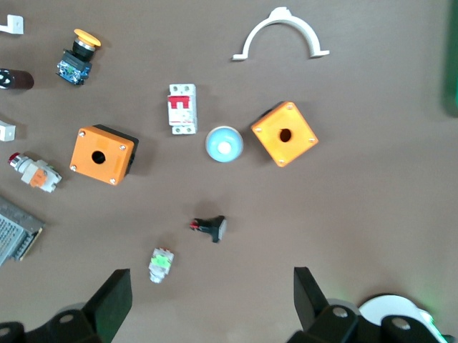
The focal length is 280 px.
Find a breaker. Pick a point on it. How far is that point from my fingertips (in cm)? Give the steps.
Where the fingertips would meet: pixel (212, 273), depth ≈ 16.4 cm
Breaker: pixel (182, 98), depth ≈ 40.7 cm
Forward = object depth − fingertip depth = 40.7 − 16.4 = 24.3 cm
Right of the fingertips ≈ -6.1 cm
Down from the fingertips ≈ -16.9 cm
Straight-line distance = √(forward² + right² + down²) = √(24.3² + (-6.1)² + (-16.9)²) = 30.2 cm
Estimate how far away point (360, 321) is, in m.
0.103
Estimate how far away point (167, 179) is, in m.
0.511
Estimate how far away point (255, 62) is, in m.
0.458
